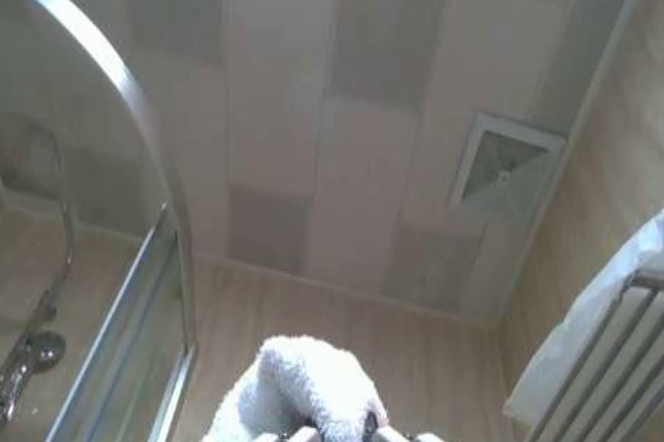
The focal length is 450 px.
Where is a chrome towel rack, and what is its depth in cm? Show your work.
Location: (636, 356)
Edge pixels: (587, 341), (660, 405)
Size in the image = √((660 − 587)² + (405 − 341)²) = 97 px
Physical size ≈ 17.3 cm
Distance = focal length × physical size / size in the image = 450 × 17.3 / 97 = 80.3 cm
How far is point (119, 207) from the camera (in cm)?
162.6
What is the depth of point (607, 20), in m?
1.147
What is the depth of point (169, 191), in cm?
111.5
